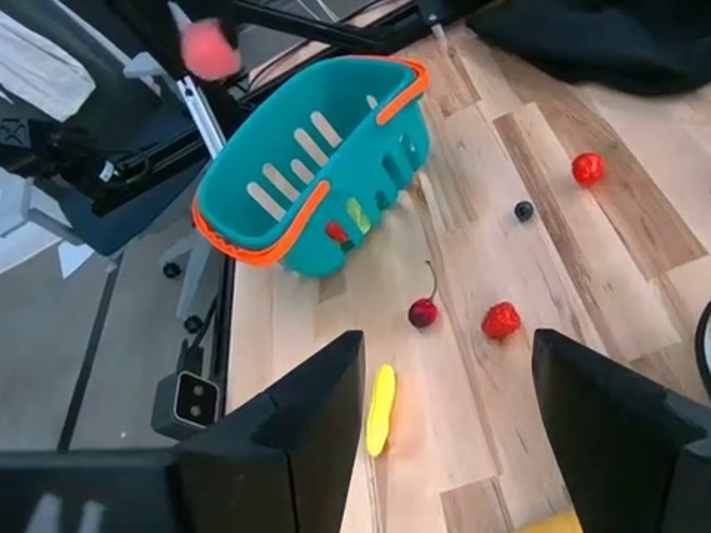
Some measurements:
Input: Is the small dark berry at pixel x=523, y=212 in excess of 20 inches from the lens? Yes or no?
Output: no
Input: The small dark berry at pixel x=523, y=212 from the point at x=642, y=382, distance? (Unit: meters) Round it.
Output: 0.33
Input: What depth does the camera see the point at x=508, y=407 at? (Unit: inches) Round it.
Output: 12
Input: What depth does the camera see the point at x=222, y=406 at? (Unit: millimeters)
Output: 443
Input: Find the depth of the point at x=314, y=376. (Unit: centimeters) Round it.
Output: 8
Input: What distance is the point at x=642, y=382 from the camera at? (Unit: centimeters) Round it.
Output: 7
